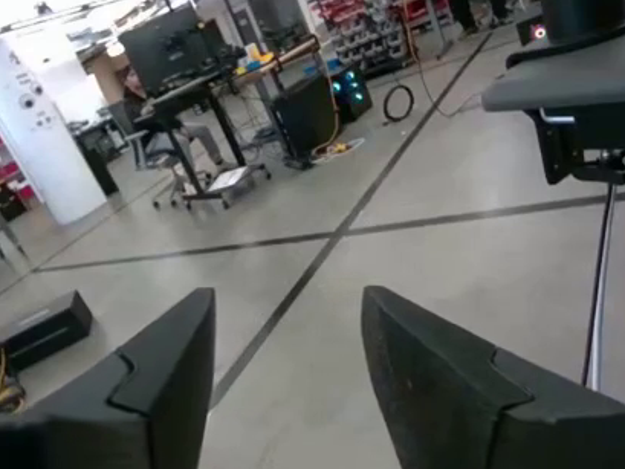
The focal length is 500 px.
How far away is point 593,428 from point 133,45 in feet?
13.053

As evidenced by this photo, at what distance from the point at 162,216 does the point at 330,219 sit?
2.028 m

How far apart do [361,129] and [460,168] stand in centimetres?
177.6

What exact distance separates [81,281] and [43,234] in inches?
76.44

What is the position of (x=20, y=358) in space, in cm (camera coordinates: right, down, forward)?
(-170.1, 72.5, 271.5)

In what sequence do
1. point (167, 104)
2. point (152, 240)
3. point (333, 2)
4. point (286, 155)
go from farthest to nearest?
point (333, 2), point (286, 155), point (152, 240), point (167, 104)

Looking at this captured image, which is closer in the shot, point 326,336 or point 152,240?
point 326,336

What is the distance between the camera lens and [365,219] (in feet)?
9.183

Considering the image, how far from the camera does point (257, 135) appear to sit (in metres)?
4.768

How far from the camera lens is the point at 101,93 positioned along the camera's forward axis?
5355 millimetres

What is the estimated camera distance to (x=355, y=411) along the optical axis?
5.135ft

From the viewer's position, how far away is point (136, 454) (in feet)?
0.170

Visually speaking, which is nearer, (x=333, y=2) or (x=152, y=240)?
(x=152, y=240)

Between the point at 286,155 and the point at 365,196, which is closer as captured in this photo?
the point at 365,196

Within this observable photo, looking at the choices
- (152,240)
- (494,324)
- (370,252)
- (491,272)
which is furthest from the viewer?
(152,240)

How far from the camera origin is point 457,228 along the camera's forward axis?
92.48 inches

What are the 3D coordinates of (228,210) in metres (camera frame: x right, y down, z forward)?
(-0.670, -0.194, 3.891)

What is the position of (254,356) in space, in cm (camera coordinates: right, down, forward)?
(-24.1, 49.9, 202.3)

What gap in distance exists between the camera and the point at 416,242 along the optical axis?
237.7 centimetres

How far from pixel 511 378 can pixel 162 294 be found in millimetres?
2992

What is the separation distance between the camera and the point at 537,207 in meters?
2.266

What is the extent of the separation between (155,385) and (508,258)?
208.3cm

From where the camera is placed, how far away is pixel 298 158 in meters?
4.255
